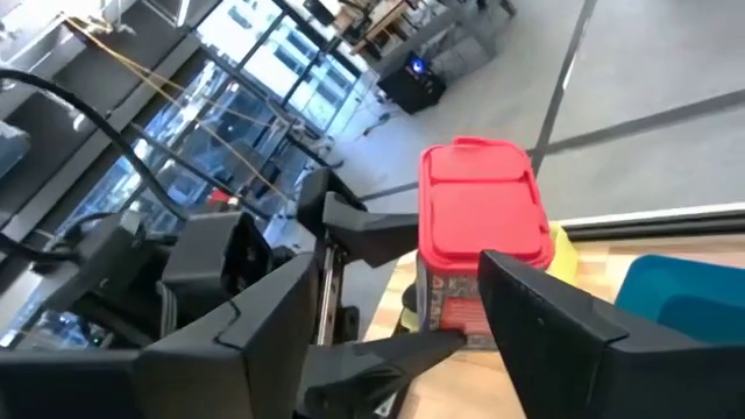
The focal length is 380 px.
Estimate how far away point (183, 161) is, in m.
4.117
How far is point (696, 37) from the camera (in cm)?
169.8
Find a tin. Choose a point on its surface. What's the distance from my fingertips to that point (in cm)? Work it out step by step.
Where the fingertips would meet: at (407, 272), depth ≈ 10.9 cm
Tin: at (483, 215), depth ≈ 14.3 cm
Forward = object depth - fingertip depth = 14.3 - 10.9 = 3.4 cm
Right of the fingertips ≈ 3.2 cm
Down from the fingertips ≈ -1.5 cm
Straight-line distance = √(forward² + right² + down²) = √(3.4² + 3.2² + (-1.5)²) = 4.9 cm
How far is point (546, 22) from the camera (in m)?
2.856
